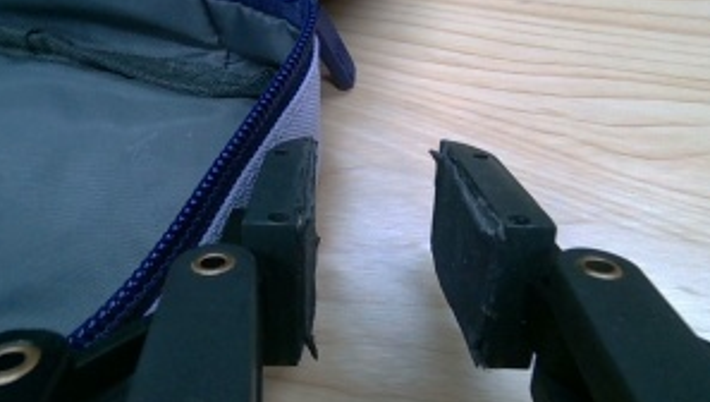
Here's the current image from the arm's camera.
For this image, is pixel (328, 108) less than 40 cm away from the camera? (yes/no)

Yes.

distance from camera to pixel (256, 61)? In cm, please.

Around 13 cm.

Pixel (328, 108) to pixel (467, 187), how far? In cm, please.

Around 7 cm.

